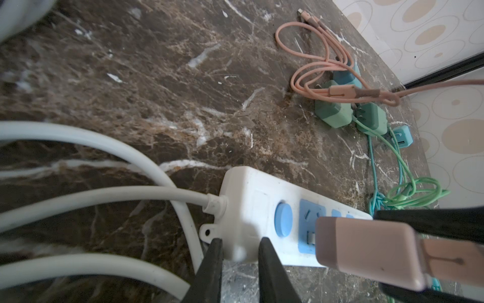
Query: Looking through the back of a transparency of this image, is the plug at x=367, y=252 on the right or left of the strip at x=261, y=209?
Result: Left
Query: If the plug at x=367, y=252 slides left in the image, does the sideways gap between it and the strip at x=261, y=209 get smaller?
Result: Yes
